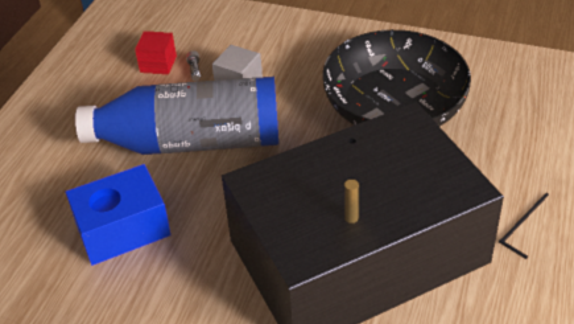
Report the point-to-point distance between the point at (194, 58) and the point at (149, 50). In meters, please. 0.04
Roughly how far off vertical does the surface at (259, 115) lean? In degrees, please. 36
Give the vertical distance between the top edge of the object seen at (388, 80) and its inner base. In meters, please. 0.03
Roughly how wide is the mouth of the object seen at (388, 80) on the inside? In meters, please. 0.12
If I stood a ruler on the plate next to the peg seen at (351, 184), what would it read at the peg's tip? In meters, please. 0.03
